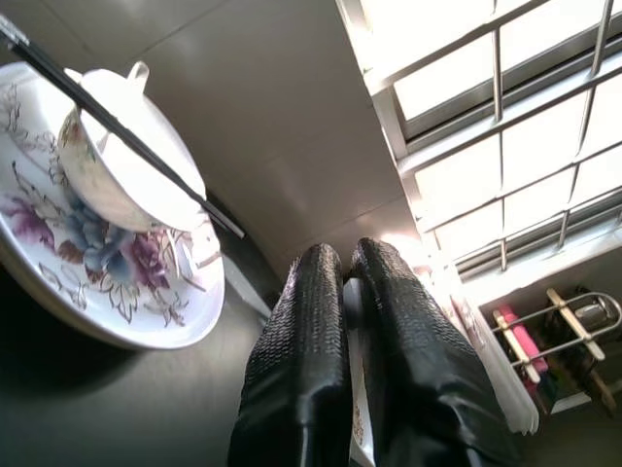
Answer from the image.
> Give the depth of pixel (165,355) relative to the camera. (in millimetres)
272
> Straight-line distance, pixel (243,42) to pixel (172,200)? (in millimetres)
225
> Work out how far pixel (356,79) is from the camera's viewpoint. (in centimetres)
48.2
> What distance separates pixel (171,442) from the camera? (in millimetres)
242
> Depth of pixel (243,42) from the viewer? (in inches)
16.4
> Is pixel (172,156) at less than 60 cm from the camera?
Yes
